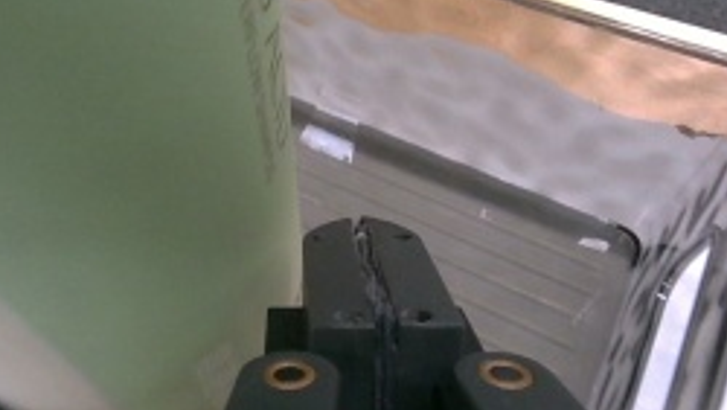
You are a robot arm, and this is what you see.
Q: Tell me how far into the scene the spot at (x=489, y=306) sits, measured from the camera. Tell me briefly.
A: Maybe 20.6 centimetres.
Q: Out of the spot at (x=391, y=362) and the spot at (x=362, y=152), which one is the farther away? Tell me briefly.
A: The spot at (x=362, y=152) is farther.
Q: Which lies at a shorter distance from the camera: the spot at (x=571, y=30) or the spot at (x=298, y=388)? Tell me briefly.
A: It looks like the spot at (x=298, y=388) is nearer.
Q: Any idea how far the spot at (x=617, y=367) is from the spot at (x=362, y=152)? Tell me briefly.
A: Close to 11.1 centimetres.
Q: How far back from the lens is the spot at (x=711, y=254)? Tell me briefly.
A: The spot at (x=711, y=254) sits about 14.8 centimetres away.
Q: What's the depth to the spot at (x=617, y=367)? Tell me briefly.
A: Depth: 18.1 centimetres.
